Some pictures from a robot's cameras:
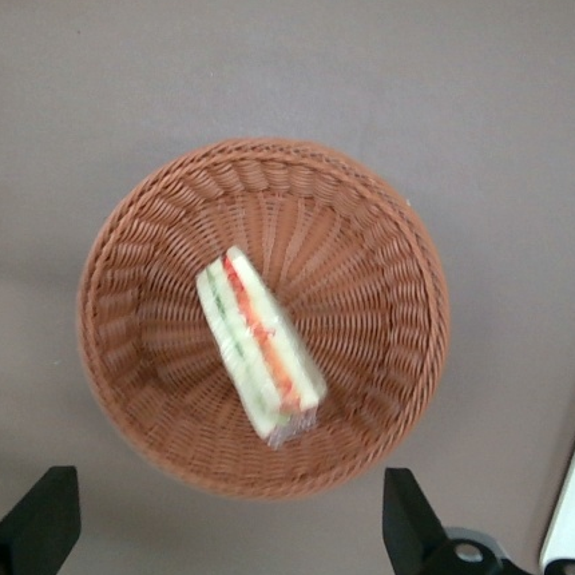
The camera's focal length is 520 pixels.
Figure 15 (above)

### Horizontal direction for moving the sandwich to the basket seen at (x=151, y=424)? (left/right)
Left

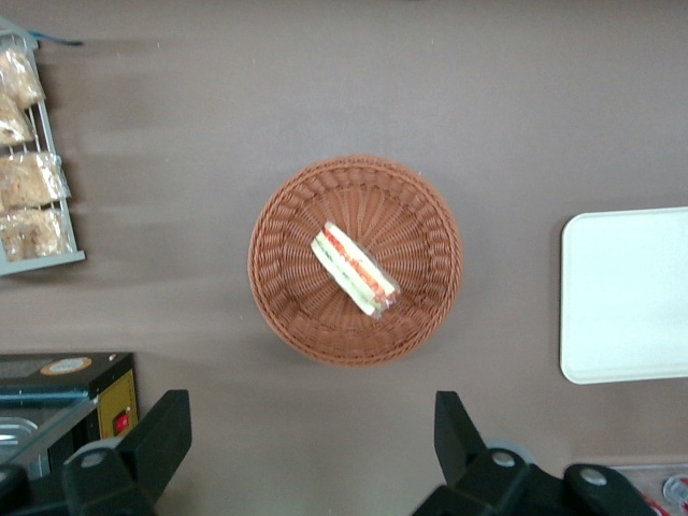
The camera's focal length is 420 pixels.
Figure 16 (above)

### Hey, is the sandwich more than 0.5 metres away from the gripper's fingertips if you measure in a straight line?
No

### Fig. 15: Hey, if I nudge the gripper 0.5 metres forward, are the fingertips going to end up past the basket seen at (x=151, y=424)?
Yes

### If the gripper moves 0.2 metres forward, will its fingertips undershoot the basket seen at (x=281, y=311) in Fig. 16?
Yes

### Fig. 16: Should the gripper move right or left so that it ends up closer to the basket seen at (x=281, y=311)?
Left

